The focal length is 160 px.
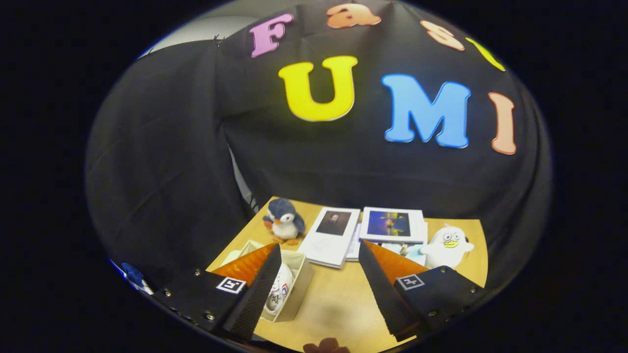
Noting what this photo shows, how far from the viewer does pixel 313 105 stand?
24.58 inches

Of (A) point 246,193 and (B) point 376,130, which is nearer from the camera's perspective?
(B) point 376,130

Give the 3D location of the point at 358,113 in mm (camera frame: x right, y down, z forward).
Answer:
(158, -316, 572)

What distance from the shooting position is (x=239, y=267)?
3.76 inches

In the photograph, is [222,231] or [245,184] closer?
[222,231]

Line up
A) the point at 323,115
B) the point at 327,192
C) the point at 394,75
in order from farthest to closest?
the point at 327,192 → the point at 323,115 → the point at 394,75

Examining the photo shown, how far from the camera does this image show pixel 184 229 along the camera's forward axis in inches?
28.49

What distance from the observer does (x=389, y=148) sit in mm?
594

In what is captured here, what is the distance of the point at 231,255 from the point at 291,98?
85.2 cm

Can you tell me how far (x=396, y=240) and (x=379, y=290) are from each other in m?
0.463

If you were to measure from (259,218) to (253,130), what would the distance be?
57.0cm

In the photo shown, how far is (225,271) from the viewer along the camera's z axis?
0.282 ft

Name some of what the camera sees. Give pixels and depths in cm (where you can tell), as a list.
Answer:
- plush penguin (284, 220): 54.3 cm
- wooden table (339, 303)
- white plush duck (447, 244): 34.2 cm
- white shoe (279, 292)
- open storage box (299, 287): 35.1 cm

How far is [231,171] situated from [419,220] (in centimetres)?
121.7

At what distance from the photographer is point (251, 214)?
133.1 centimetres

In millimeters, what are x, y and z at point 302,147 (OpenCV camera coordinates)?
(-79, -196, 766)

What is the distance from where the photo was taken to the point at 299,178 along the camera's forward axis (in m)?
0.879

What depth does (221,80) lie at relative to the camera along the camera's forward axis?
69.9cm
